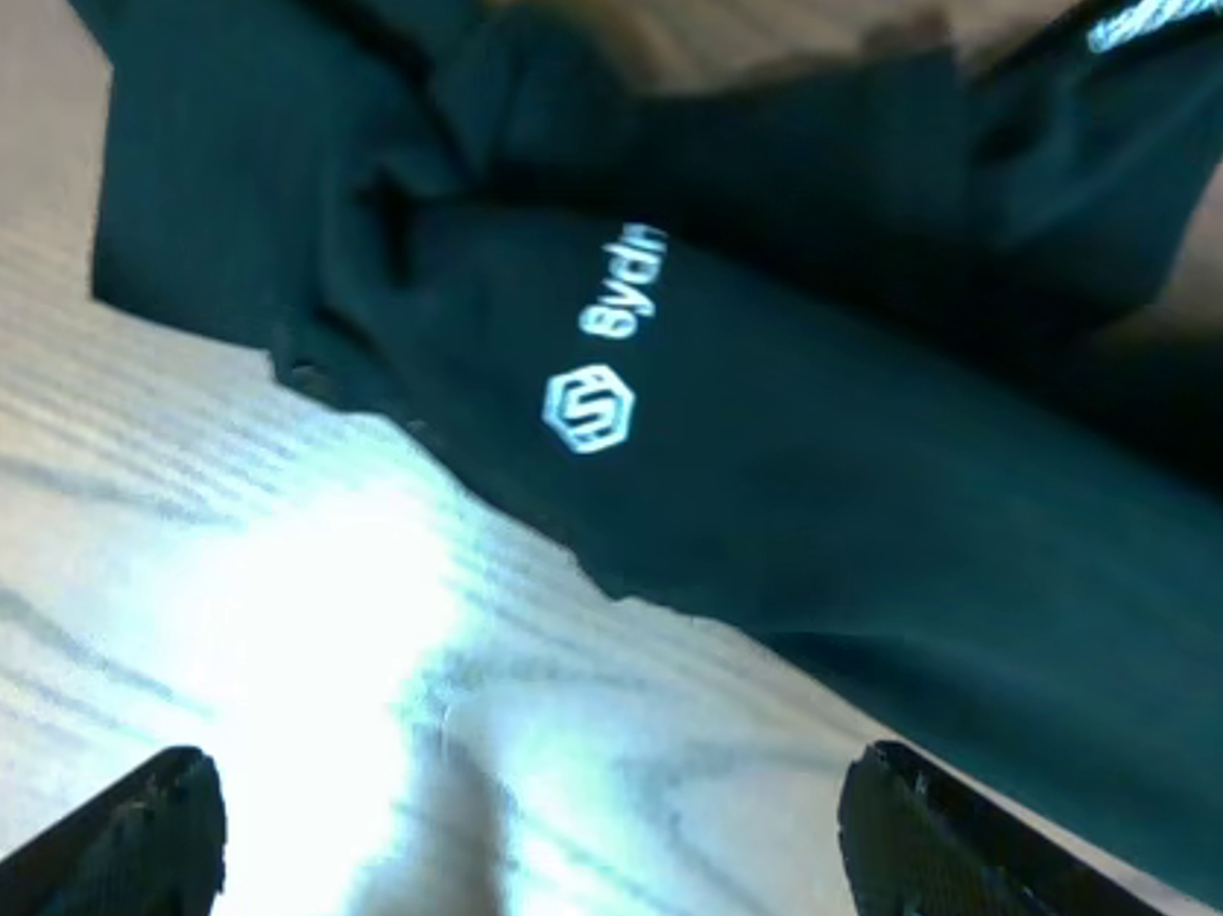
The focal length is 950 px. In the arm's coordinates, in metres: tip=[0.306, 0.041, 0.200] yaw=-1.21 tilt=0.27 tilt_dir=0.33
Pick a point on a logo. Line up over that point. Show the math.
Logo: pixel (583, 399)
Where the gripper would land: (528, 461)
Offset right in the picture ≈ 0.014 m
Offset up in the picture ≈ 0.018 m
Picture right, in the arm's axes = (cos(yaw), sin(yaw)) = (cos(-1.21), sin(-1.21)) = (0.353, -0.936)
Picture up, in the arm's axes = (-sin(yaw), cos(yaw)) = (0.936, 0.353)
Move = offset right × picture right + offset up × picture up = 0.014 × (0.353, -0.936) + 0.018 × (0.936, 0.353) = (0.022, -0.007) m
New position = tip + move = (0.306, 0.041) + (0.022, -0.007) = (0.328, 0.034) m
Distance to move = √(0.022² + (-0.007)²) = 0.023 m
Lined up already (within 0.02 m)? 0.023 ≥ 0.02, so no
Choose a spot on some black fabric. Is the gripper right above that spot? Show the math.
Black fabric: pixel (408, 206)
Where the gripper would land: (528, 461)
Offset right in the picture ≈ -0.036 m
Offset up in the picture ≈ 0.070 m
Picture right, in the arm's axes = (cos(yaw), sin(yaw)) = (cos(-1.21), sin(-1.21)) = (0.353, -0.936)
Picture up, in the arm's axes = (-sin(yaw), cos(yaw)) = (0.936, 0.353)
Move = offset right × picture right + offset up × picture up = -0.036 × (0.353, -0.936) + 0.070 × (0.936, 0.353) = (0.053, 0.058) m
New position = tip + move = (0.306, 0.041) + (0.053, 0.058) = (0.359, 0.099) m
Distance to move = √(0.053² + 0.058²) = 0.079 m
Lined up (within 0.02 m)? 0.079 ≥ 0.02, so no
